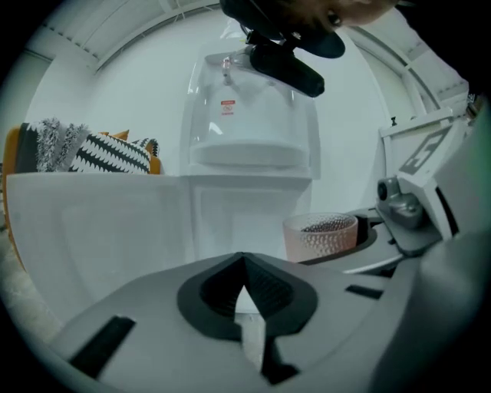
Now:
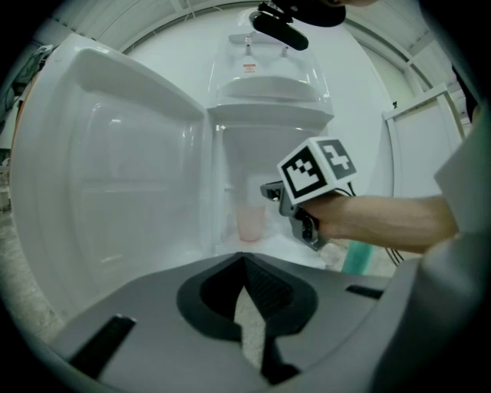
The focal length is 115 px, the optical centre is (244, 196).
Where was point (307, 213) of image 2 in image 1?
hidden
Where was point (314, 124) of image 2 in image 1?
[299, 183]
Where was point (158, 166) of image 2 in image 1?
[147, 246]
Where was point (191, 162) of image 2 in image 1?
[174, 230]
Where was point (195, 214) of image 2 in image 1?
hidden
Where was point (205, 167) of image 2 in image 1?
[188, 232]
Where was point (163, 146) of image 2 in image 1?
[146, 227]
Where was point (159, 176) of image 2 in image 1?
[150, 252]
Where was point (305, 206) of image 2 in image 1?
hidden
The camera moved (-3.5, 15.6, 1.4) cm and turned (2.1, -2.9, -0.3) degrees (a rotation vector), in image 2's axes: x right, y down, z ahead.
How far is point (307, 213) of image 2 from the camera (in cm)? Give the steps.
Same point in image 1: hidden, so can't triangulate
Depth: about 15.1 cm
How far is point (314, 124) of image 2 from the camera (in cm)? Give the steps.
Same point in image 1: (299, 183)
Lens distortion: too large to triangulate
Depth: about 23.2 cm
